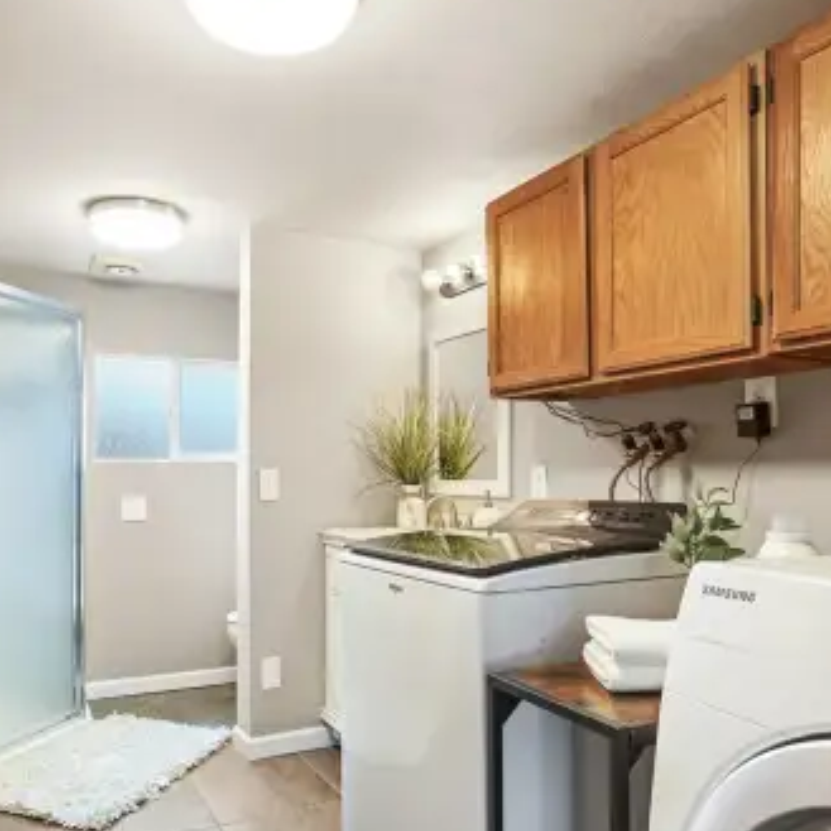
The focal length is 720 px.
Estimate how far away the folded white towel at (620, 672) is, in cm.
131.5
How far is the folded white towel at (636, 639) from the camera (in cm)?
132.6
